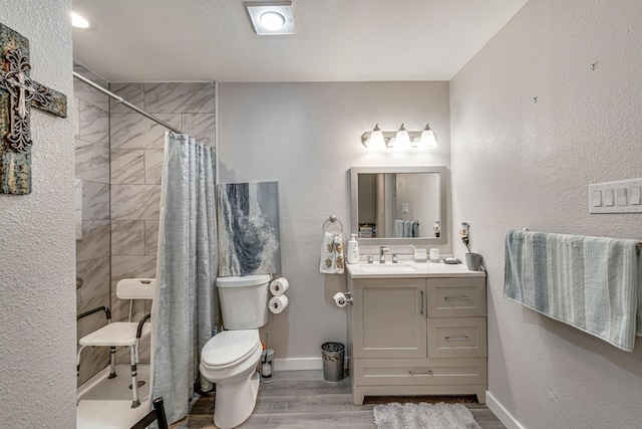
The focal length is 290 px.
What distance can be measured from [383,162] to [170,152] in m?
1.61

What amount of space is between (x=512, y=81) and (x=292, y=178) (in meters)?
1.61

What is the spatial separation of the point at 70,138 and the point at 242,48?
4.58 feet

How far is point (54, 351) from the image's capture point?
780 mm

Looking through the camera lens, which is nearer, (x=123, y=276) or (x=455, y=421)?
(x=455, y=421)

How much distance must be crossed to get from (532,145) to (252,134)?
1.95 meters

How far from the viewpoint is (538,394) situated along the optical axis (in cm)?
147

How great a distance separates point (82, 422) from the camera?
1.77 m

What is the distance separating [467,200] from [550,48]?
1048 millimetres

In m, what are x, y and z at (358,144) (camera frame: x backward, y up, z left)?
(-2.42, 0.60, -0.32)

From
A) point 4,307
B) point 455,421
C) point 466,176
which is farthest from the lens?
point 466,176

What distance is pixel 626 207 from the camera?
104 cm

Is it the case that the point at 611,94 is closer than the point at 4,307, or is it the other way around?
the point at 4,307

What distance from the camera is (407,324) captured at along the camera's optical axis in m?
1.92

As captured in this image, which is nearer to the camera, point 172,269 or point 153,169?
point 172,269

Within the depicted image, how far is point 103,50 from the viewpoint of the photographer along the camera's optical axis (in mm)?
1948

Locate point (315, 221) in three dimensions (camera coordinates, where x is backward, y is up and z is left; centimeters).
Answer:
(-242, -6, 5)

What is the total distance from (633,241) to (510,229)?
26.4 inches

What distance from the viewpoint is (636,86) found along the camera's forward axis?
39.8 inches

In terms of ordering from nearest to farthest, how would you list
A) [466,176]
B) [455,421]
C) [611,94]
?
[611,94] → [455,421] → [466,176]

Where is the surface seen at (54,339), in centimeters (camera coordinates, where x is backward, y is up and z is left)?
(-78, -34, 73)

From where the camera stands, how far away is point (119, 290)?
223 cm

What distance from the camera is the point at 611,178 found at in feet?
3.61
